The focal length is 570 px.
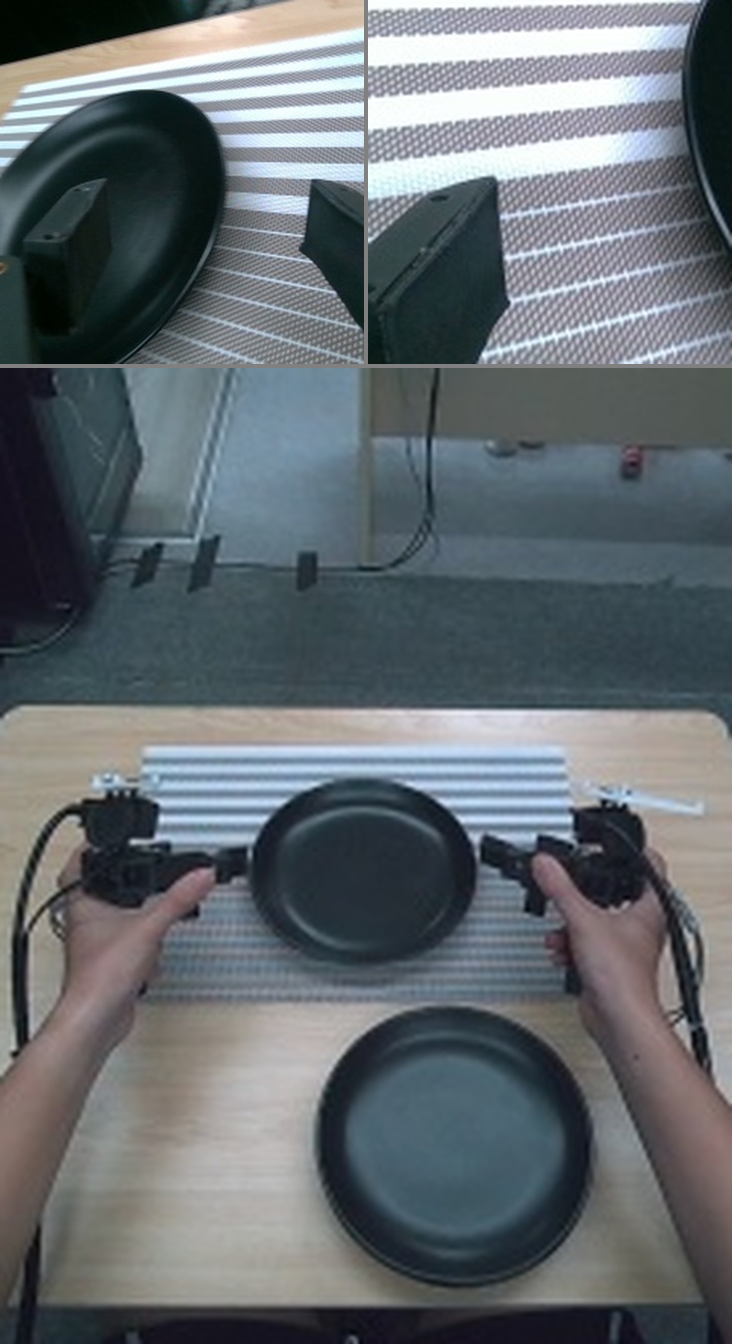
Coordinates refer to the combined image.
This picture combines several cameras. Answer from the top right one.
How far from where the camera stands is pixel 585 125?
197mm

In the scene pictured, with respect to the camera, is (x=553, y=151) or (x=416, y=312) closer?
(x=416, y=312)

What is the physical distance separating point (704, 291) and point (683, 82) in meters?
0.067

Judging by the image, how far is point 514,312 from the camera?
0.551ft

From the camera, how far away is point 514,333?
0.165 m

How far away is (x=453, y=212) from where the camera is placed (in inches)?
3.38

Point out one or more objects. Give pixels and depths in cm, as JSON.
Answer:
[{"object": "bare placemat", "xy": [448, 59], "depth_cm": 20.0}]

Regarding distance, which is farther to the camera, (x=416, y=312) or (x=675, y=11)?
(x=675, y=11)

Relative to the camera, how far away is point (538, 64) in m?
0.205

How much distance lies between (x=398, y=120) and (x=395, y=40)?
0.030 meters

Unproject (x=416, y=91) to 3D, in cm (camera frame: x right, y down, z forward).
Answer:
(-4.0, -2.9, 19.4)

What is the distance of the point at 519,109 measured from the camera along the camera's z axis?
0.644 ft

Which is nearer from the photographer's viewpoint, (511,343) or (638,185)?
(511,343)

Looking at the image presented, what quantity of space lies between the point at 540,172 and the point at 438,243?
0.360 feet

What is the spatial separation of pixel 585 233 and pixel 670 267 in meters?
0.029

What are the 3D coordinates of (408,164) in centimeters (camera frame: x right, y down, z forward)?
(-4.0, -0.5, 18.3)

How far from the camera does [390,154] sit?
0.183 m

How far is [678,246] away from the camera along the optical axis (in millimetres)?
183
